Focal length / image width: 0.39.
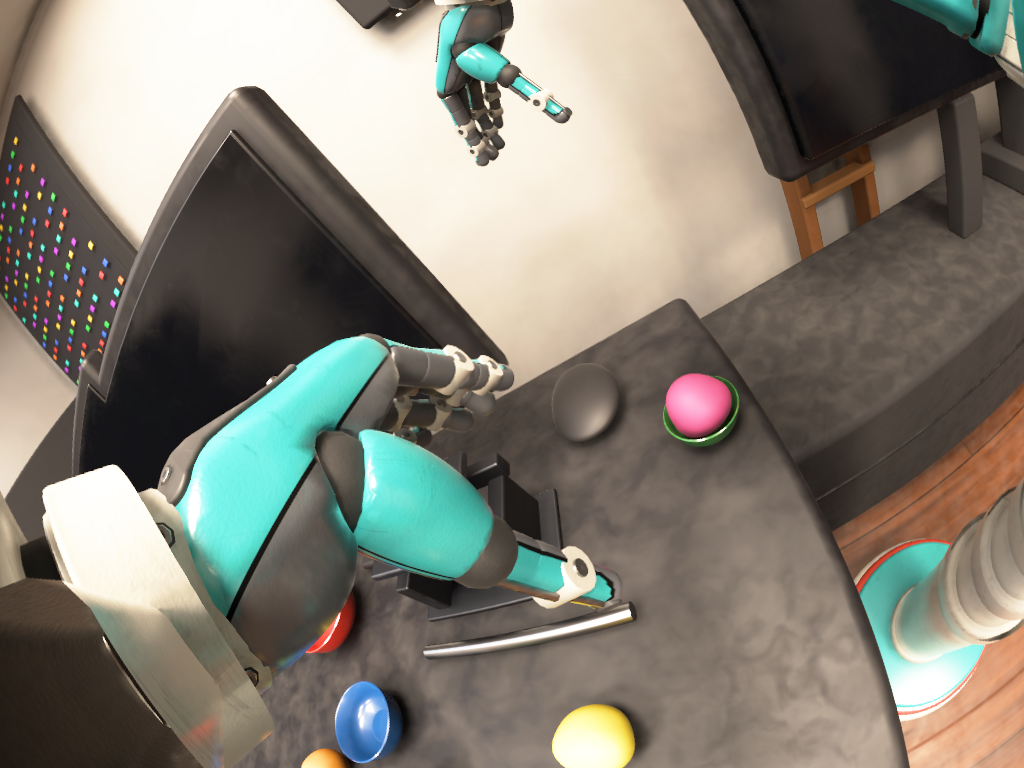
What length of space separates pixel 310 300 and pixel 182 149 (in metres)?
0.959

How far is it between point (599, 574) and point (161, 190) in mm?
1326

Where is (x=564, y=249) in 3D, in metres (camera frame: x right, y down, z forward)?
(0.128, -0.328, 0.935)

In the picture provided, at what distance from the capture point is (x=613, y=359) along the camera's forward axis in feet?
1.691

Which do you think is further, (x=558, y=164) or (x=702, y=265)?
(x=702, y=265)

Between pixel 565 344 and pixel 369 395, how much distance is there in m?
1.064

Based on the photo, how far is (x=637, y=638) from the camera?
0.269 meters

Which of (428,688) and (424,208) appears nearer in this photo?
(428,688)

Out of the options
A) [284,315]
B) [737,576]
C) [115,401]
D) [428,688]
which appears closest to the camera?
[737,576]

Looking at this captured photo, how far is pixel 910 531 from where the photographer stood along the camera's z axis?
1.885 feet

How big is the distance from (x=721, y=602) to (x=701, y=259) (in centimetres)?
92.2

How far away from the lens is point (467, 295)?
1.009m

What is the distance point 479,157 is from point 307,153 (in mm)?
132

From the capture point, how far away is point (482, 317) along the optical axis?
3.451 feet

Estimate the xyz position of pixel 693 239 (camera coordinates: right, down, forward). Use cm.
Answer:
(46.5, -37.0, 91.1)

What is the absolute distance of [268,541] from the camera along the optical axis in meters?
0.039

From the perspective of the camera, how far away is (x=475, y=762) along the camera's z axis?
250 millimetres

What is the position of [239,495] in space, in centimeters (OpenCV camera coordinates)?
(-3.3, 1.4, 4.0)

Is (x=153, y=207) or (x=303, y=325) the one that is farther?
(x=153, y=207)

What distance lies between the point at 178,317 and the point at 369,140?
0.655 metres

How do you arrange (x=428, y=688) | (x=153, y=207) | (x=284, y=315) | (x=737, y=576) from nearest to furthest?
(x=737, y=576)
(x=284, y=315)
(x=428, y=688)
(x=153, y=207)

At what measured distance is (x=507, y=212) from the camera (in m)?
0.873

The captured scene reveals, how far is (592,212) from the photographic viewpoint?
2.868 ft
